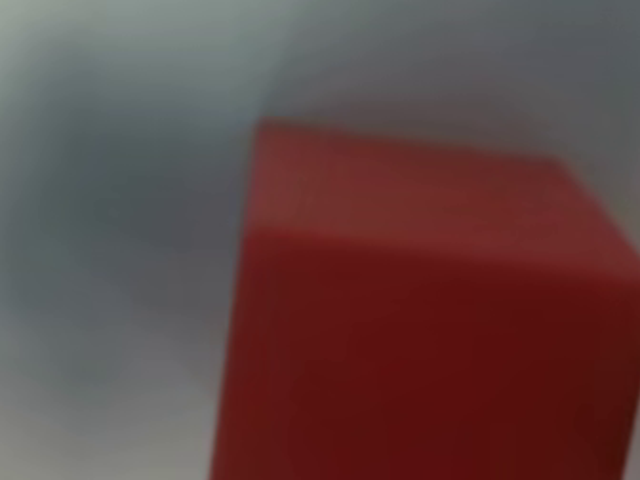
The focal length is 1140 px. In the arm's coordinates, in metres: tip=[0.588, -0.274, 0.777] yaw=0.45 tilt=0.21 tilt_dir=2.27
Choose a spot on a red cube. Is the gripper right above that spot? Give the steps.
Red cube: at (446, 313)
Where the gripper would land: (269, 387)
Gap right in the picture: about 0.017 m
Gap up in the picture: about 0.012 m
Picture right, in the arm's axes = (cos(yaw), sin(yaw)) = (cos(0.45), sin(0.45)) = (0.900, 0.435)
Picture up, in the arm's axes = (-sin(yaw), cos(yaw)) = (-0.435, 0.900)
Move = gap right * picture right + gap up * picture up = 0.017 * (0.900, 0.435) + 0.012 * (-0.435, 0.900) = (0.010, 0.018) m
New position = tip + move = (0.588, -0.274) + (0.010, 0.018) = (0.598, -0.256) m
Length of the move = sqrt(0.010^2 + 0.018^2) = 0.021 m
Lined up (within 0.02 m)? 0.021 >= 0.02, so no
